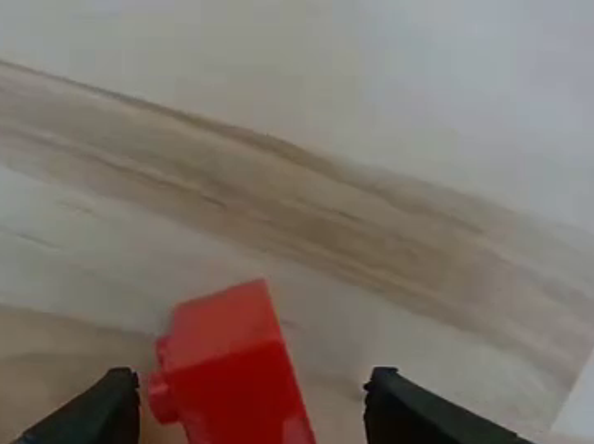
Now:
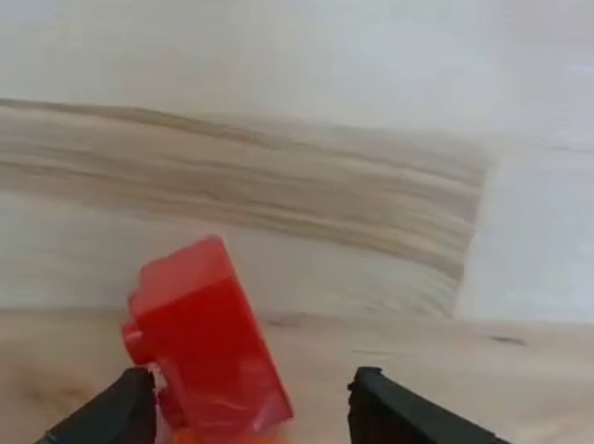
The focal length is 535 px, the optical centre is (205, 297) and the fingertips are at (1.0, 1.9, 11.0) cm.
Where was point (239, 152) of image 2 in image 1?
[348, 197]
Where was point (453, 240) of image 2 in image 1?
[570, 345]
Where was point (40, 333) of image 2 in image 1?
[94, 352]
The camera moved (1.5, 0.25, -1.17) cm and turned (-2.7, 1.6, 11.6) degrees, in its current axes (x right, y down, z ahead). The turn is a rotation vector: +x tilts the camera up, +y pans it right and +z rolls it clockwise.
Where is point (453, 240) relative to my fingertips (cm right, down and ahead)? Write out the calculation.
In image 1: (570, 345)
Lens distortion: small
Corrected for the turn = (570, 345) rotated by (2.7, -1.6, -11.6) degrees = (548, 248)
Shift in x = 548 - 453 = 95 px
Pixels from centre = 548 - 205 = 343 px
Depth = (focal length * move right - pixels from centre * move ahead) / shift = (535 * 1.5 - 343 * (-1.17)) / 95 = (802.5 - (-401.31)) / 95 = 1203.81 / 95 = 12.7 cm
Right of the camera = (x - centre x) * depth / focal length = (453 - 205) * 12.7 / 535 = 5.9 cm
Down from the camera = (y - centre y) * depth / focal length = (240 - 297) * 12.7 / 535 = -1.4 cm
Offset = (right, down, depth) - fingertips = (5.9, -1.4, 12.7) - (1.0, 1.9, 11.0) = (4.9, -3.3, 1.7) cm
Between the fingers? no
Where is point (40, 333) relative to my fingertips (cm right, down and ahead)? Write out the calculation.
In image 1: (94, 352)
Lens distortion: small
Corrected for the turn = (94, 352) rotated by (2.7, -1.6, -11.6) degrees = (90, 350)
Shift in x = 90 - 40 = 50 px
Pixels from centre = 90 - 205 = -115 px
Depth = (focal length * move right - pixels from centre * move ahead) / shift = (535 * 1.5 - (-115) * (-1.17)) / 50 = (802.5 - 134.55) / 50 = 667.95 / 50 = 13.4 cm
Right of the camera = (x - centre x) * depth / focal length = (40 - 205) * 13.4 / 535 = -4.1 cm
Down from the camera = (y - centre y) * depth / focal length = (333 - 297) * 13.4 / 535 = 0.9 cm
Offset = (right, down, depth) - fingertips = (-4.1, 0.9, 13.4) - (1.0, 1.9, 11.0) = (-5.1, -1.0, 2.4) cm
Between the fingers? no
